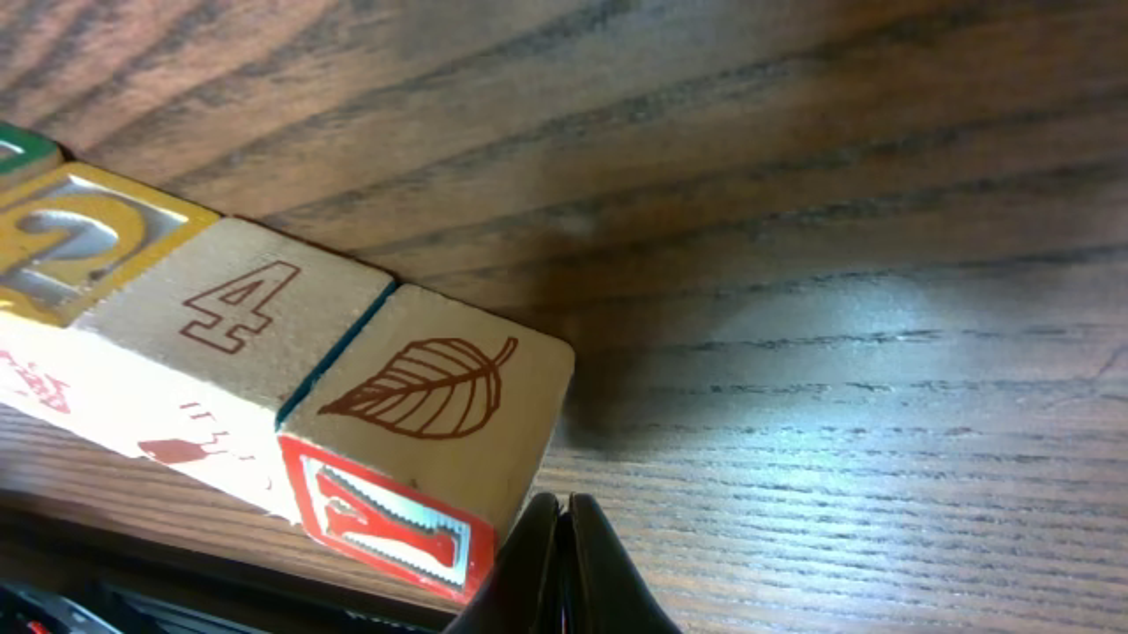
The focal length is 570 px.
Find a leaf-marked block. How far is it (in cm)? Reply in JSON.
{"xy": [413, 437], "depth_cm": 7.1}
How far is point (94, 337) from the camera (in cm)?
7.2
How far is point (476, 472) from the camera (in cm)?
6.9
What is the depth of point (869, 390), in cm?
7.4
